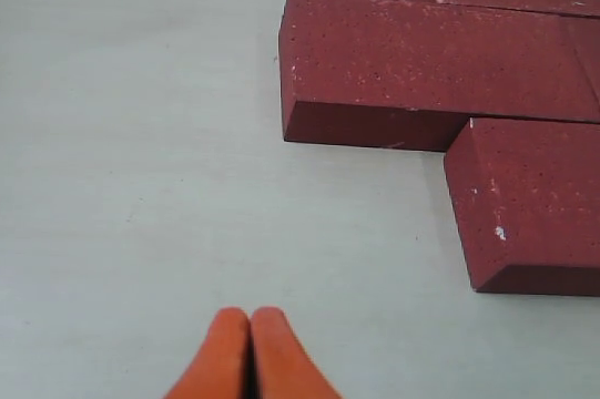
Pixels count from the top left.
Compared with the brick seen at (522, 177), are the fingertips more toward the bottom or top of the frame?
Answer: Bottom.
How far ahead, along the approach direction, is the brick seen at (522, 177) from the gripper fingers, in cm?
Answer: Roughly 26.0 centimetres.
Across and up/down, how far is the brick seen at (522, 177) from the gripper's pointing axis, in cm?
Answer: Right by 19.0 centimetres; down by 4.3 centimetres.
